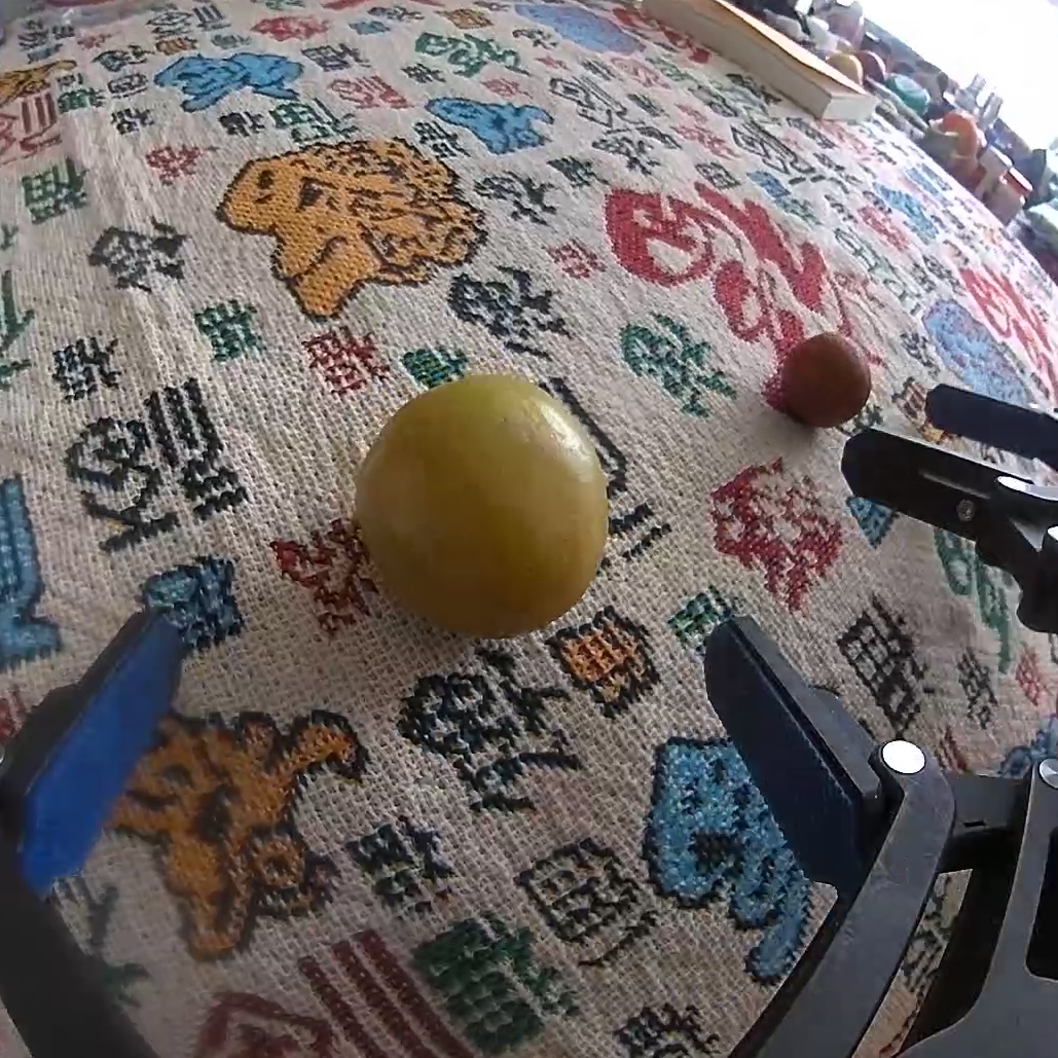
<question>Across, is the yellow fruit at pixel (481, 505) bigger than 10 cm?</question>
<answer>no</answer>
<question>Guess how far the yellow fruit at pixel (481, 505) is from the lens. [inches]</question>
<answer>4.3 in</answer>
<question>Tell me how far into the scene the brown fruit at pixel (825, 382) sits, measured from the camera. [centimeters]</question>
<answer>17.7 cm</answer>
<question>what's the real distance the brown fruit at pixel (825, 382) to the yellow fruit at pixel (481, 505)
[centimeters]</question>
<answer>13.9 cm</answer>
